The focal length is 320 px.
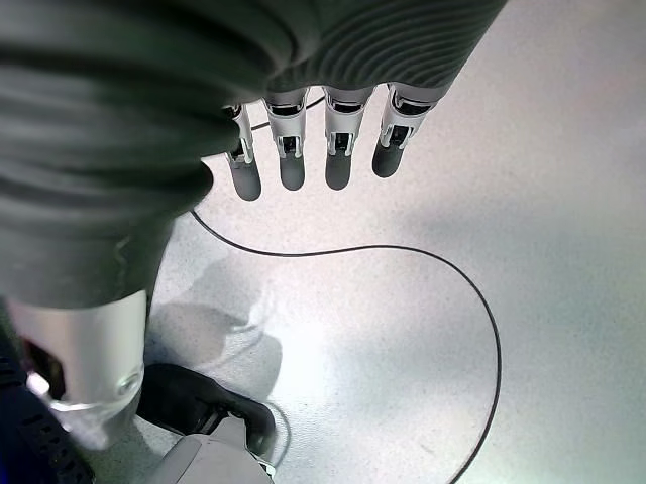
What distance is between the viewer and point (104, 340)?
8.1cm

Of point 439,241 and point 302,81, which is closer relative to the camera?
point 302,81

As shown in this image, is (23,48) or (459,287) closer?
(23,48)

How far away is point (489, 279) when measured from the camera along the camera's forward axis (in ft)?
1.84

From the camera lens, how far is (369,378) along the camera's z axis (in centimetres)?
47.6

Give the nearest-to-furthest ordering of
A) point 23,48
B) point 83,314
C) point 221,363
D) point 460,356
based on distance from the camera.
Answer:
point 23,48 < point 83,314 < point 221,363 < point 460,356

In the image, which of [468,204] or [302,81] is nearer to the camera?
[302,81]

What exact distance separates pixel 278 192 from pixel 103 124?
1.613 ft

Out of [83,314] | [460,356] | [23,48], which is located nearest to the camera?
[23,48]

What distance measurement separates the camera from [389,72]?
0.09m

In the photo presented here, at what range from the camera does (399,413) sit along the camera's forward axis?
1.552ft

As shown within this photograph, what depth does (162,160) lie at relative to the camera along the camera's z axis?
0.146 feet

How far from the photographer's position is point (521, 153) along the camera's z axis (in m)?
0.64

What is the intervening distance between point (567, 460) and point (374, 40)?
711 millimetres

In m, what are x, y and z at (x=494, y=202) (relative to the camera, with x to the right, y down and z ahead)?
(0.354, -0.102, 0.599)

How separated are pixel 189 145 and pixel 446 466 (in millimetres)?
588

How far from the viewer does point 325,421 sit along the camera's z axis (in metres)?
0.45

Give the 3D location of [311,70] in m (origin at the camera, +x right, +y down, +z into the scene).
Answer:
(0.001, -0.044, 0.075)

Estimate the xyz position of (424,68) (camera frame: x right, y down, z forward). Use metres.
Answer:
(0.032, -0.052, 0.087)

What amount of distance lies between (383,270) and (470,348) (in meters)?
0.19

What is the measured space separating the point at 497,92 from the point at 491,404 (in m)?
0.62

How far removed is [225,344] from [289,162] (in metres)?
0.35

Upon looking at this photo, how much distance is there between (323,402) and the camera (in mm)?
457
